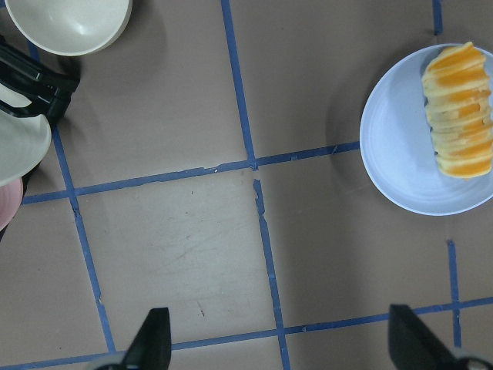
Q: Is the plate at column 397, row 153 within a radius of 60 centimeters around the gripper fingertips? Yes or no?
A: Yes
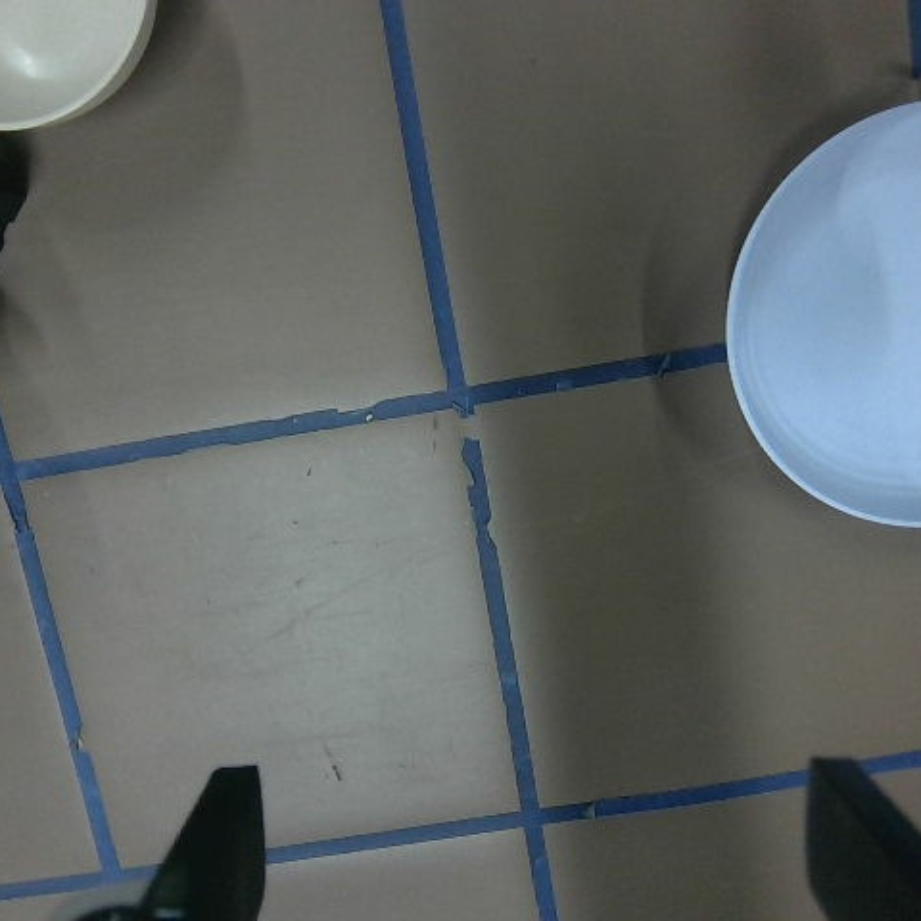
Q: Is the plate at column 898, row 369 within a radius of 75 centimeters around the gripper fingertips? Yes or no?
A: Yes
